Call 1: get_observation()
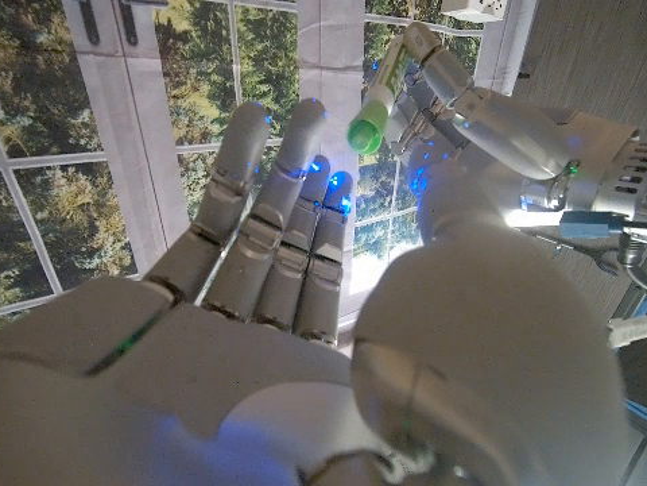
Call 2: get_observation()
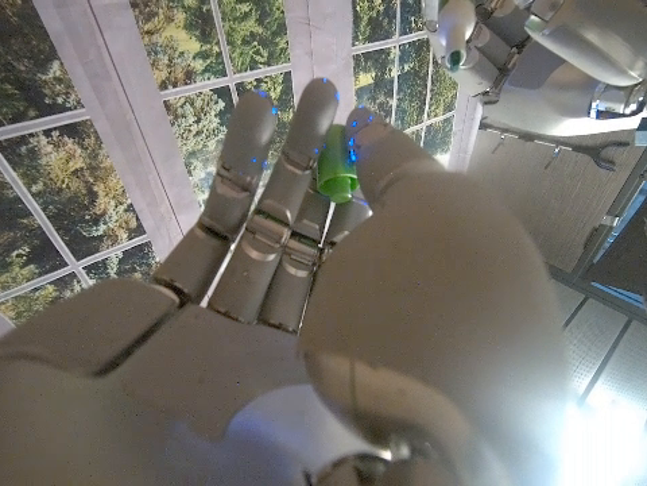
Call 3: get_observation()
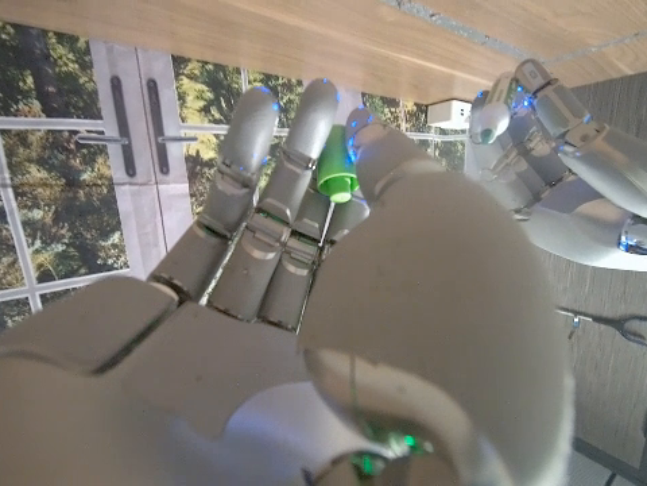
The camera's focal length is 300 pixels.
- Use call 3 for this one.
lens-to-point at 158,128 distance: 45 cm
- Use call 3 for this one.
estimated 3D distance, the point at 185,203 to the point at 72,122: 17 cm
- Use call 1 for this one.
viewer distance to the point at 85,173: 44 cm
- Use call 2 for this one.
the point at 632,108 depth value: 19 cm
